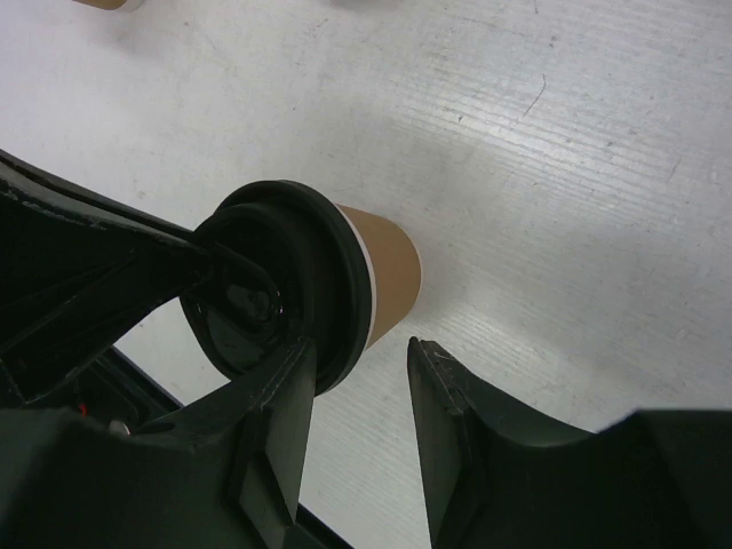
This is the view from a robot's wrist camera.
The range from the camera to the surface at column 639, row 165 is 19.7 cm.
From the look of it, the surface at column 536, row 379 is 22.7 cm from the camera.
From the look of it, the surface at column 692, row 116 is 18.7 cm from the camera.
When the surface at column 34, row 28 and the surface at column 493, row 30 are compared by distance to the camera, the closer is the surface at column 493, row 30.
Relative to the camera, the surface at column 406, row 299 sits at a depth of 22.9 cm.
From the surface at column 639, row 165 to the surface at column 34, row 28 it is 49.1 cm.
Seen from the camera, the surface at column 316, row 509 lies at a depth of 30.1 cm.
